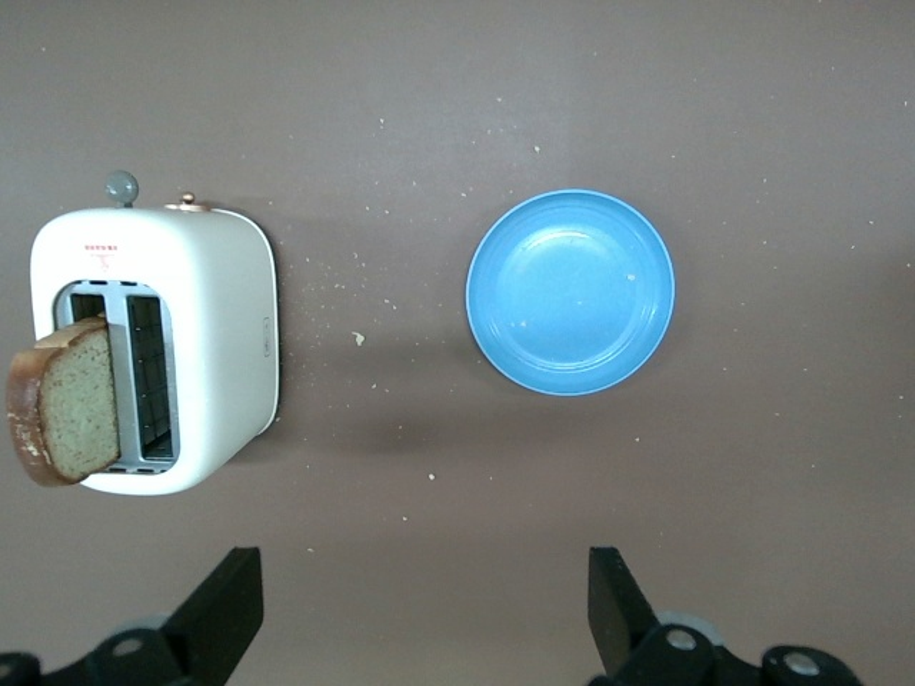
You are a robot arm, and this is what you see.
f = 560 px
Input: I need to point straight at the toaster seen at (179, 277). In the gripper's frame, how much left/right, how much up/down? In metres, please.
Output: Left 0.193 m / up 0.092 m
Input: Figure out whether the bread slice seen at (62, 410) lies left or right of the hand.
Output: Left
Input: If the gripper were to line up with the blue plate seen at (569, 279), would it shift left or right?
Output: Right
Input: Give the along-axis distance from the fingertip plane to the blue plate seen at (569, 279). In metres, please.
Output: ~0.390 m
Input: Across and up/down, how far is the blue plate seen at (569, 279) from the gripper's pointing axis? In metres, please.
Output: Right 0.115 m / up 0.096 m
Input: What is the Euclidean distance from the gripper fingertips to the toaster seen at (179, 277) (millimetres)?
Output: ~321 mm
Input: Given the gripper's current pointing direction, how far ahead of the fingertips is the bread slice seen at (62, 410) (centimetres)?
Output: ~20.0 cm
